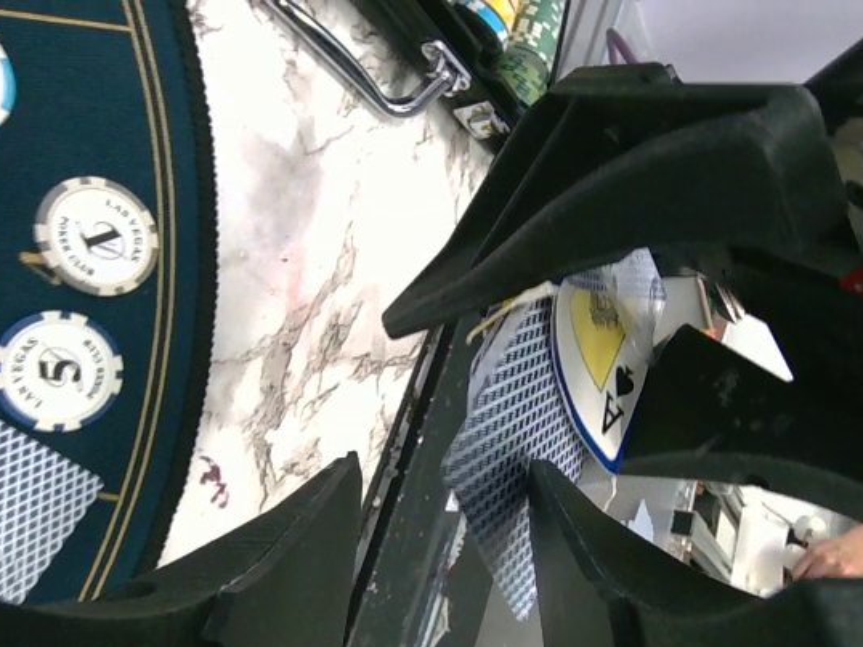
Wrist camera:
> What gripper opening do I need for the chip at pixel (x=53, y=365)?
approximately 0.039 m
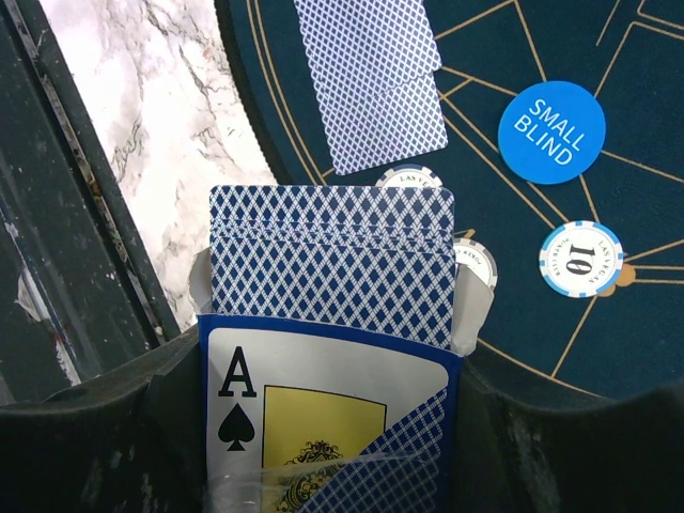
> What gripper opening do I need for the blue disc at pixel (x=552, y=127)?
approximately 0.051 m
